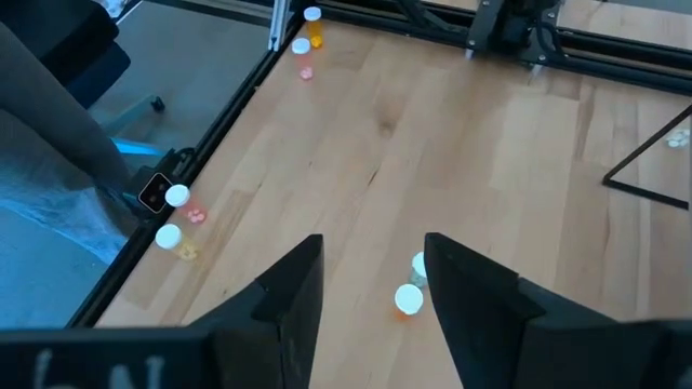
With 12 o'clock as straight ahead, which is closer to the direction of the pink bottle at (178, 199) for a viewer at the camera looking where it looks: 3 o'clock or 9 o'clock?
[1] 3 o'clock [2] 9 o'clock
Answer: 2
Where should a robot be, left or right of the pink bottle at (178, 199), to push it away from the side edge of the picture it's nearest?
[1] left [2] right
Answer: 1
